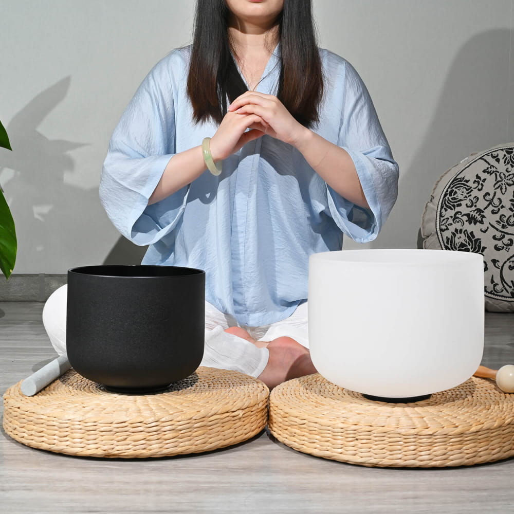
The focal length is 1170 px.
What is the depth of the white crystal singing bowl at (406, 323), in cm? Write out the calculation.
Opposite edges: (308, 323), (483, 323)
True size: about 24.0 cm
Size in the image = 483 - 308 = 175 px
Distance from the camera = focal length * true size / size in the image = 1170 * 24.0 / 175 = 160.5 cm
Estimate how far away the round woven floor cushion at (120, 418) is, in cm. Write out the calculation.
Opposite edges: (3, 415), (267, 412)
True size: about 37.1 cm
Size in the image = sqrt((267 - 3)^2 + (415 - 412)^2) = 264 px
Distance from the camera = focal length * true size / size in the image = 1170 * 37.1 / 264 = 164.4 cm
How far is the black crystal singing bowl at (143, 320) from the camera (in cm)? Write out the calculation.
Opposite edges: (66, 327), (204, 327)
True size: about 19.7 cm
Size in the image = 204 - 66 = 138 px
Distance from the camera = focal length * true size / size in the image = 1170 * 19.7 / 138 = 167.0 cm
